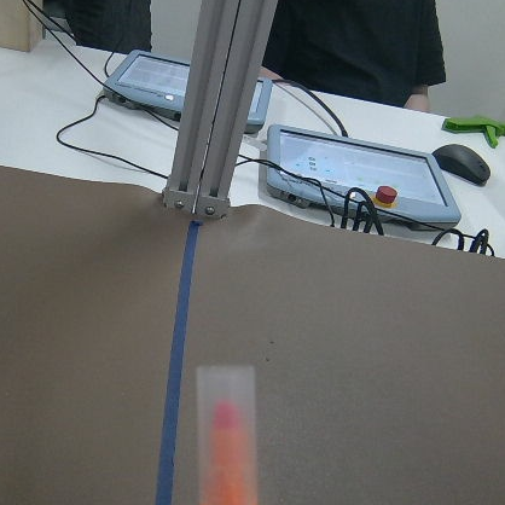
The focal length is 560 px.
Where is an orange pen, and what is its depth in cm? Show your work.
Location: (226, 387)
Edge pixels: (200, 460), (255, 459)
Apparent size = sqrt((255 - 200)^2 + (460 - 459)^2) = 55 px
Real size: about 1.6 cm
Depth = focal length * real size / apparent size = 560 * 1.6 / 55 = 16.3 cm
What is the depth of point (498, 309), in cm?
56.2
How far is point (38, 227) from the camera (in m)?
0.54
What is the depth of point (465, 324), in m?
0.54
